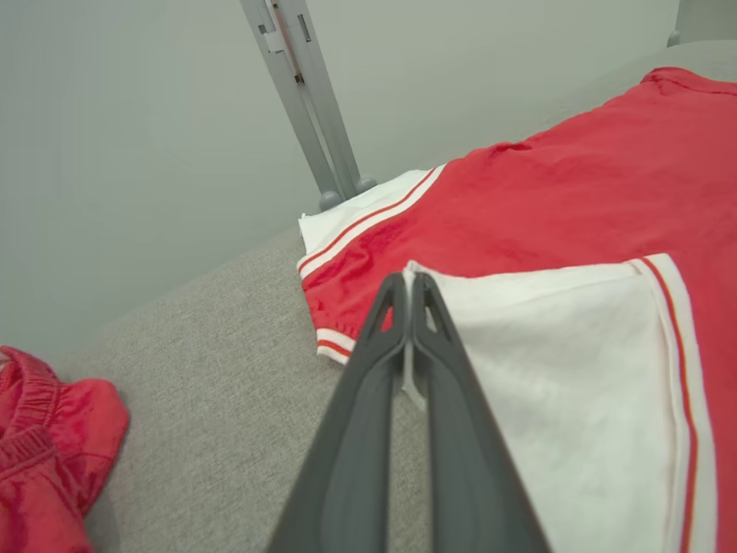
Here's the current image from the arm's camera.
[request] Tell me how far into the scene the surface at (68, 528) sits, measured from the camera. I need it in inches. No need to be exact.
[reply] ~6 inches
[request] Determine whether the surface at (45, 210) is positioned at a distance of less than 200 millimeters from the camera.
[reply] no
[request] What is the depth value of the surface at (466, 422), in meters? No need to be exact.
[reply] ~0.06 meters
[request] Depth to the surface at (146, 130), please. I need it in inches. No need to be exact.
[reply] ~20 inches
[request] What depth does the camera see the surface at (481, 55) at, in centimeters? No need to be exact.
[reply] ~66 centimeters
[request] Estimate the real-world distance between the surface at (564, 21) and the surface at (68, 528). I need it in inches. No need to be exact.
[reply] ~38 inches
